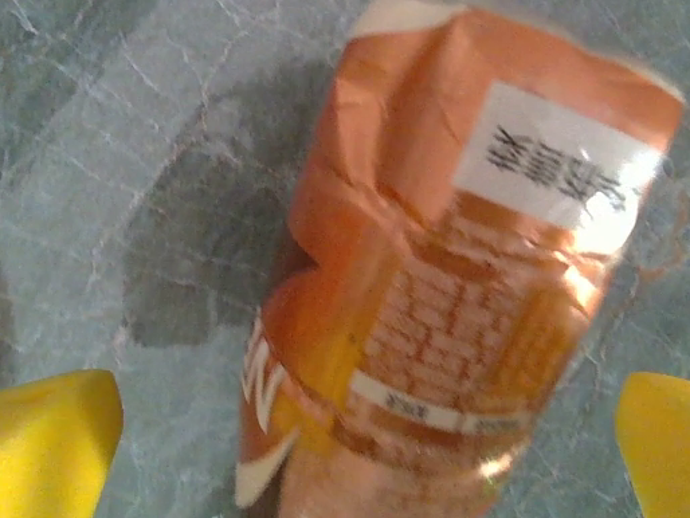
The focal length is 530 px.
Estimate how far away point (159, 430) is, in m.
0.133
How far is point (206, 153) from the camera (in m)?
0.122
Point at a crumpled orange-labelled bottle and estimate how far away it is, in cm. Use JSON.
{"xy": [470, 271], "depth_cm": 6.8}
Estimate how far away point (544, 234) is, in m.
0.067
